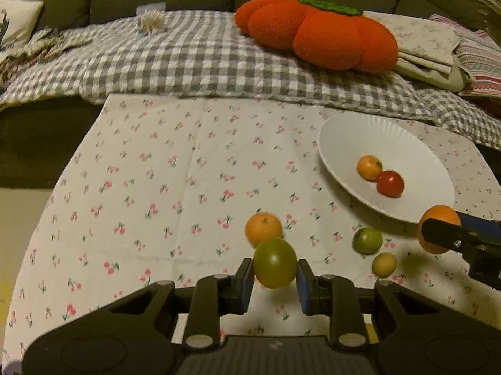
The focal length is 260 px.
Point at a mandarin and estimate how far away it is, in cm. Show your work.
Location: (263, 227)
Edges: (245, 234), (280, 221)
Span in pixels = √((280 - 245)² + (234 - 221)²) = 37 px
Physical span ≈ 3.6 cm
Depth = focal length × physical span / span in pixels = 260 × 3.6 / 37 = 25.3 cm
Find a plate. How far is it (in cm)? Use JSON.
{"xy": [348, 136], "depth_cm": 36.6}
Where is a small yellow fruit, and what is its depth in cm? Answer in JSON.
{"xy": [383, 264], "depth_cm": 24.5}
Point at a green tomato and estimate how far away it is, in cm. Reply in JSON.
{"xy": [275, 262], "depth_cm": 14.0}
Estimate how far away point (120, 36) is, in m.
0.50
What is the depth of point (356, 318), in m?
0.07
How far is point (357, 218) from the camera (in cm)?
30.1
